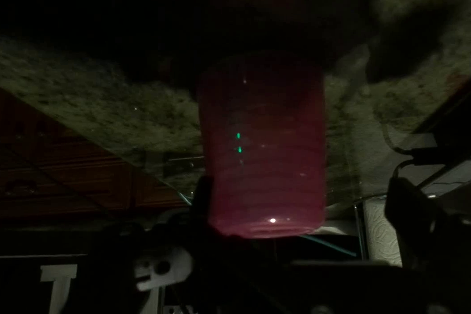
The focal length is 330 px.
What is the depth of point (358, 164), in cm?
35.8
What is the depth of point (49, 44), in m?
0.15
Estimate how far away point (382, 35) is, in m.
0.15
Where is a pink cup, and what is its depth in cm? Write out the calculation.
Pixel: (261, 88)
Opposite edges: (204, 149), (324, 141)
Apparent span = sqrt((324 - 204)^2 + (149 - 141)^2) = 120 px
Actual span: about 6.2 cm
Distance from the camera = focal length * actual span / apparent span = 330 * 6.2 / 120 = 17.1 cm
